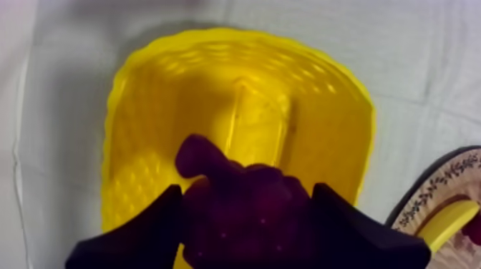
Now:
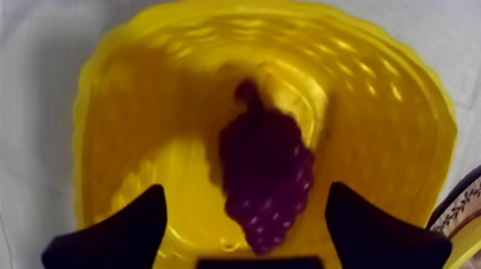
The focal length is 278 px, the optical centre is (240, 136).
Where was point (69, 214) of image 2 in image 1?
[86, 206]
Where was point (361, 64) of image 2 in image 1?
[303, 71]
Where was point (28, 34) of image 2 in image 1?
[57, 57]
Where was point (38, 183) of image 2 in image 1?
[60, 180]
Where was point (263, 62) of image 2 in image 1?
[239, 77]
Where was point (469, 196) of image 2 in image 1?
[436, 183]
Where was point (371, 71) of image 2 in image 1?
[311, 75]
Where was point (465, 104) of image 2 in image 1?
[417, 100]
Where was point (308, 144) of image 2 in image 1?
[278, 141]
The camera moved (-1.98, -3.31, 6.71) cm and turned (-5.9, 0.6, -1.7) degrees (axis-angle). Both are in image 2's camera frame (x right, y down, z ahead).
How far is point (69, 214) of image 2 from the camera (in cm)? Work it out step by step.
In image 1: (86, 206)
Lens distortion: too large to triangulate
Depth by eye: about 25.3 cm
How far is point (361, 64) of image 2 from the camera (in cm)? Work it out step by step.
In image 1: (303, 71)
Lens distortion: too large to triangulate
Depth by eye: about 15.2 cm
